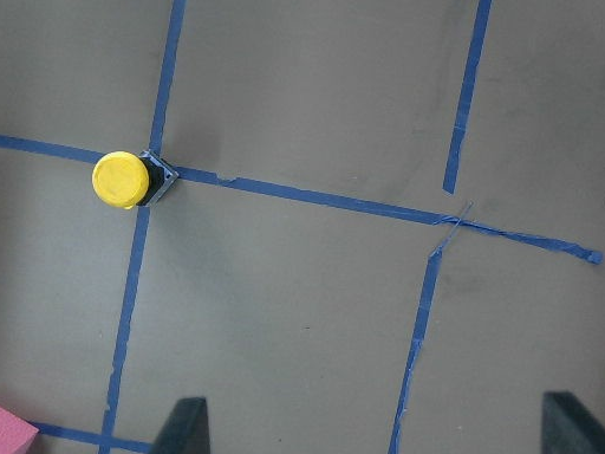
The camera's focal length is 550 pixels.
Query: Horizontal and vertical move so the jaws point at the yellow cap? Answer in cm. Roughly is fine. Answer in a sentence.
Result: Translate 16 centimetres to the left and 6 centimetres up.
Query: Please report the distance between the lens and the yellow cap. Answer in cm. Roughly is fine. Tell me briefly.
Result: Somewhere near 37 centimetres.
